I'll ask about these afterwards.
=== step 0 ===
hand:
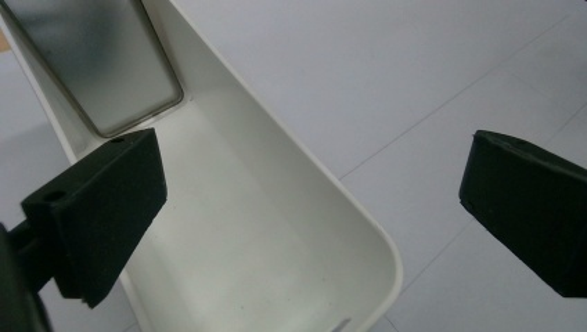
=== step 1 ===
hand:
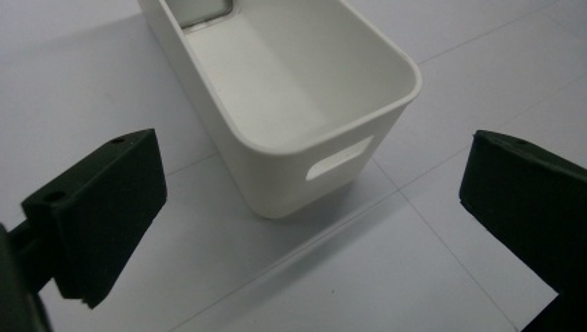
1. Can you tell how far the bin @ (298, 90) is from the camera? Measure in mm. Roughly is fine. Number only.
255
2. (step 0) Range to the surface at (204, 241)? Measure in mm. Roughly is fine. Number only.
213
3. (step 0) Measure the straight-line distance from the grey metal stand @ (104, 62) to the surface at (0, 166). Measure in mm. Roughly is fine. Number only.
113
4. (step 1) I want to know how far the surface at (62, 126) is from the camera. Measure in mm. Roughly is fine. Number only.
227
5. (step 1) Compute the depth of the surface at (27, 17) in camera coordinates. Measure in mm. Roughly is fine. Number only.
285
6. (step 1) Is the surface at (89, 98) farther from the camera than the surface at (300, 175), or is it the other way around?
surface at (89, 98)
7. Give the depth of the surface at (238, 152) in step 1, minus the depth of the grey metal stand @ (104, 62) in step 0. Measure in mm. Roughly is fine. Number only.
-93
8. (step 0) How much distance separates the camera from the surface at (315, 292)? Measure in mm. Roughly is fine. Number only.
201
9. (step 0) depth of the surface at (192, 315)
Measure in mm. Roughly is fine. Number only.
189
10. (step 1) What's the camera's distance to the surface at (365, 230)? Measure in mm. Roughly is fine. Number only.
202
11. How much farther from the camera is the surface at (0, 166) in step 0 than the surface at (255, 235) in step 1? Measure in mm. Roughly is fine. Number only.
34
